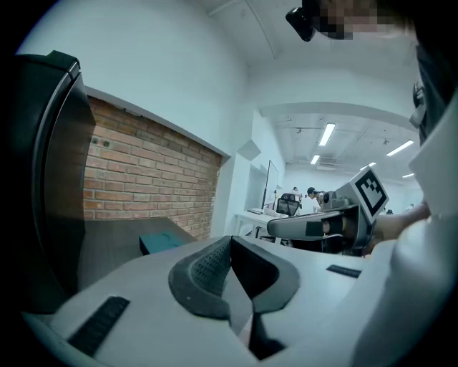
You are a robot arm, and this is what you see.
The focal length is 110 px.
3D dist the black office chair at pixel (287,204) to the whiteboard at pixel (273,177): 753 mm
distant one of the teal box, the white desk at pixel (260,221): the white desk
